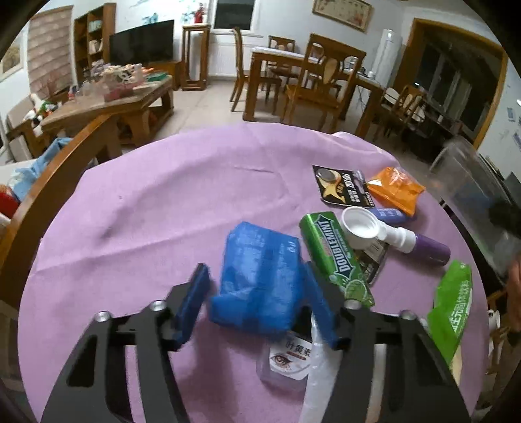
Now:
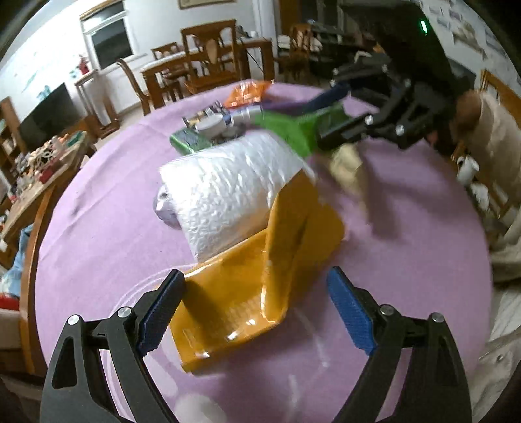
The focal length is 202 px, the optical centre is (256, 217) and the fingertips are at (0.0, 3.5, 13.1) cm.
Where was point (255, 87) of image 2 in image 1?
[408, 187]
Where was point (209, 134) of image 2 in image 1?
[354, 244]
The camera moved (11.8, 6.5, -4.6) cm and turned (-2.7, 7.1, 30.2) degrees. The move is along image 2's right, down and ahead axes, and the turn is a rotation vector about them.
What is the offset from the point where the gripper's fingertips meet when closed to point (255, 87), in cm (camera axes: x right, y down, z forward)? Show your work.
Match in image 1: (408, 187)
Lens distortion: too large to triangulate
Depth ≈ 25.9 cm
Right of the camera ≈ -0.2 cm
Down from the camera ≈ -19.8 cm
From the fingertips = (right, down, depth) - fingertips = (-0.2, -19.8, 25.9) - (0.0, 3.5, 13.1) = (-0.2, -23.3, 12.8) cm
Between the fingers? no
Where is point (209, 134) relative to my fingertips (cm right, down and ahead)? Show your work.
Match in image 1: (354, 244)
Lens distortion: too large to triangulate
Depth ≈ 20.0 cm
Right of the camera ≈ -5.0 cm
Down from the camera ≈ -9.0 cm
From the fingertips = (right, down, depth) - fingertips = (-5.0, -9.0, 20.0) - (0.0, 3.5, 13.1) = (-5.0, -12.5, 6.9) cm
Between the fingers? no
